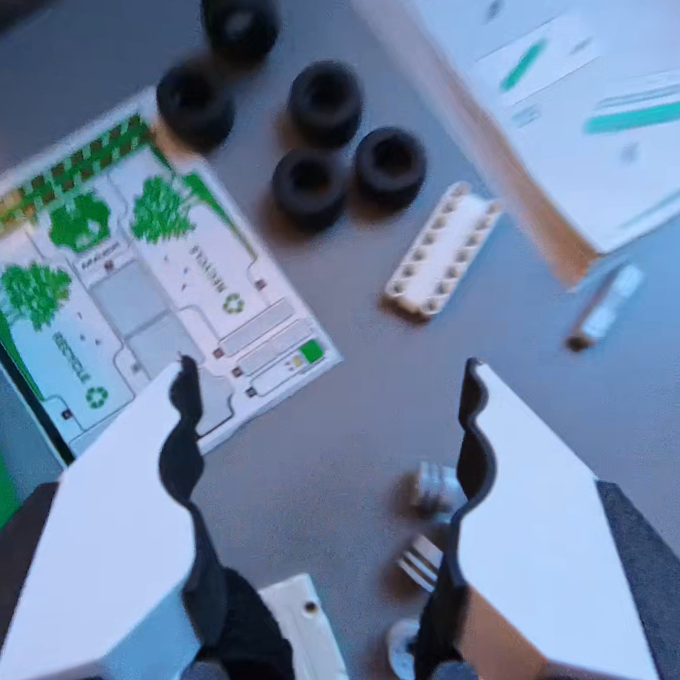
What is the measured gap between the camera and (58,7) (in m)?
0.237

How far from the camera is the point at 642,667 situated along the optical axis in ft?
0.181

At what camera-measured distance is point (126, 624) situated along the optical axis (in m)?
0.059

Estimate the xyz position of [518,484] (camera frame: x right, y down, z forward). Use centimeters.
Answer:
(3.3, 2.8, 8.7)

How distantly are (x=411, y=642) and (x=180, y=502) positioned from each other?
5.14 inches

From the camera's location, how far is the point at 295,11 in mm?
238

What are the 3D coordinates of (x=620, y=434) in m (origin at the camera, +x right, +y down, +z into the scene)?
(0.115, 0.041, 0.194)

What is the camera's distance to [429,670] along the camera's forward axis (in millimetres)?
160

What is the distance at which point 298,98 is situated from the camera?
0.212m

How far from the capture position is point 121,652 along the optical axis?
5.6 centimetres

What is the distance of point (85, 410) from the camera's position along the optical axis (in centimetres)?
19.3

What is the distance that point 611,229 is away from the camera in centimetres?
20.3

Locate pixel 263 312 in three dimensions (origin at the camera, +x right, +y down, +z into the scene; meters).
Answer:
(-0.032, -0.008, 0.204)
